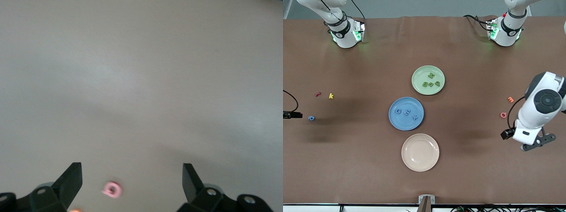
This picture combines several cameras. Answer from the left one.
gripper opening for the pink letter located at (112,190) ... 4.0 centimeters
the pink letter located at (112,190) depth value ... 37.1 centimeters
